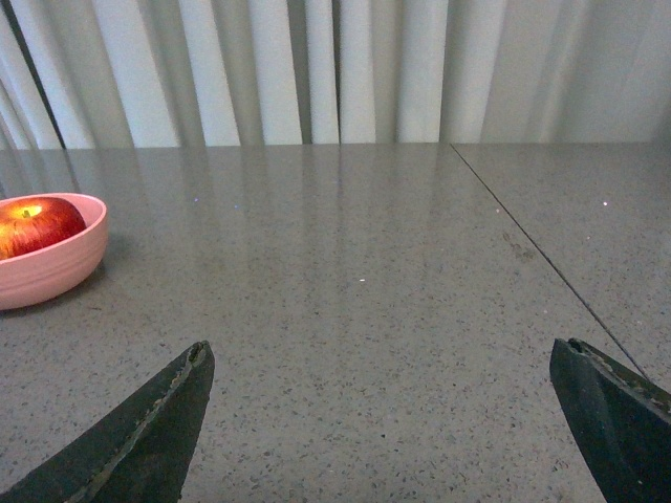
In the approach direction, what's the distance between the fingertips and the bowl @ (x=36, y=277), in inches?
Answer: 6.7
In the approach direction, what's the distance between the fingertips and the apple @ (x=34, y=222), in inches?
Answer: 8.8
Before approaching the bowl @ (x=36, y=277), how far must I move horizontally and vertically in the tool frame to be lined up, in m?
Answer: left by 0.222, then down by 0.090
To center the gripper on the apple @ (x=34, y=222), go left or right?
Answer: left
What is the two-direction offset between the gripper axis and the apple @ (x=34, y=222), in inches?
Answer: left by 9.9, then down by 2.9
